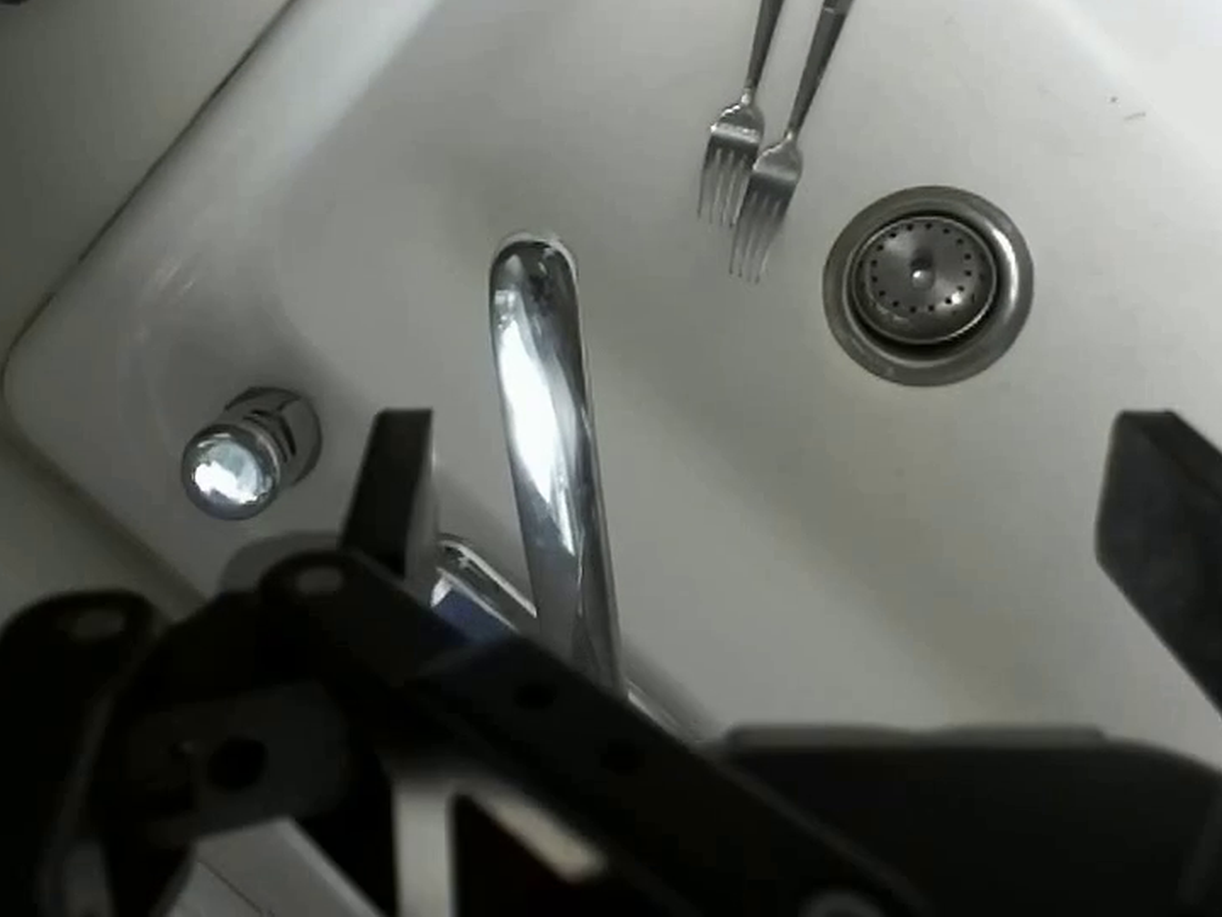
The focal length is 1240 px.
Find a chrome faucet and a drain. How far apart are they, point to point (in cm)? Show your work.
Chrome faucet: pixel (537, 342), depth ≈ 35.8 cm
Drain: pixel (929, 260), depth ≈ 69.6 cm
Difference in the image plane ≈ 22.2 cm
Depth difference = 69.6 - 35.8 = 33.8 cm
Total distance = sqrt(difference in the image plane^2 + depth difference^2) = sqrt(22.2^2 + 33.8^2) = 40.4 cm
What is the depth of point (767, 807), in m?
0.078
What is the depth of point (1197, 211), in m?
0.666
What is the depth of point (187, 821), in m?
0.113
